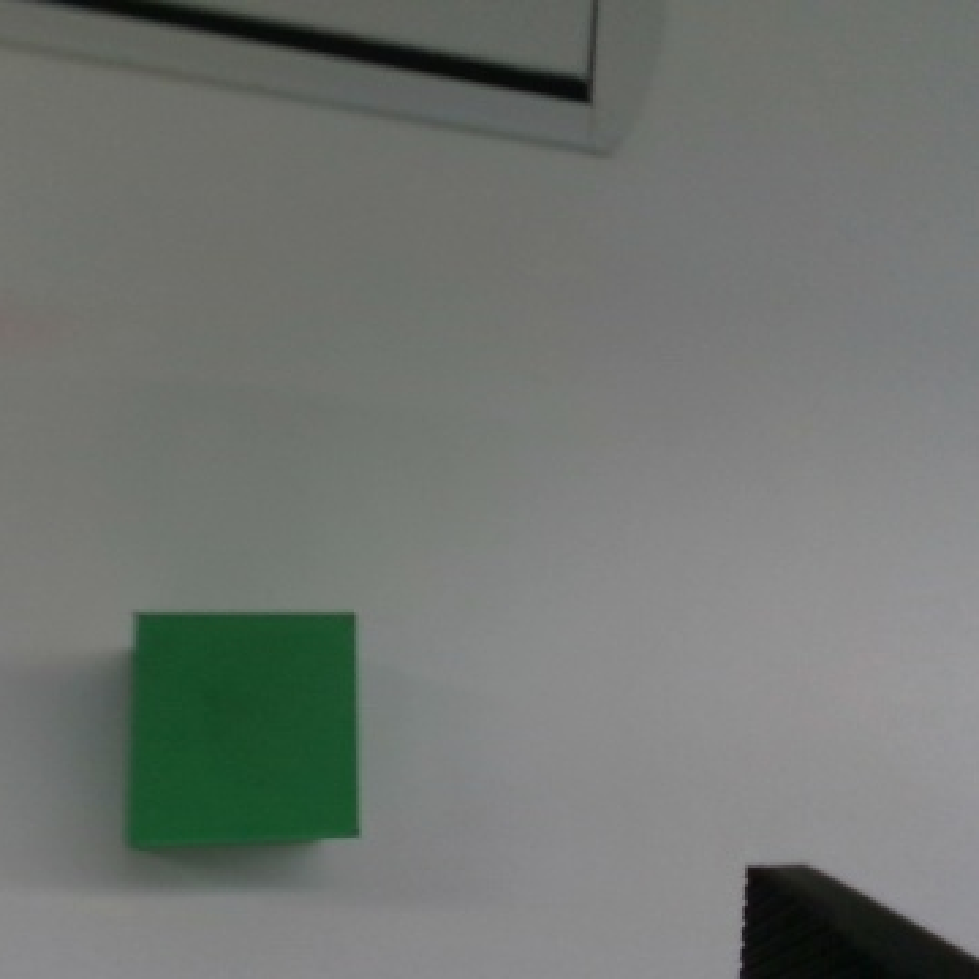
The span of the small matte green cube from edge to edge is 4.6 centimeters.
